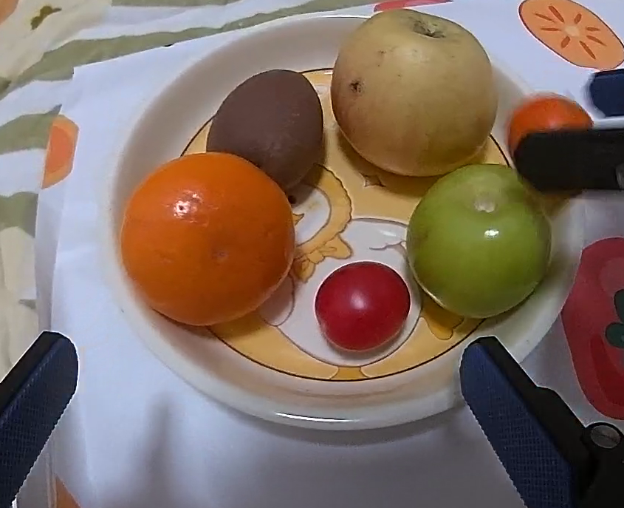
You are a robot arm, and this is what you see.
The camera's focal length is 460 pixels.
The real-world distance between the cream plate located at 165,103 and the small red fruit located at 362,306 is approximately 13.3 centimeters.
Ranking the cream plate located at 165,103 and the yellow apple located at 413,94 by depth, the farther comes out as the cream plate.
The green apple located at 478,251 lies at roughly 13.6 centimeters from the camera.
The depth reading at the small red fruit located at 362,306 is 15.0 centimeters.
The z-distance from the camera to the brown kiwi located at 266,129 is 17.4 centimeters.
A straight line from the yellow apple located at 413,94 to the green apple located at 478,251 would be 6.1 centimeters long.
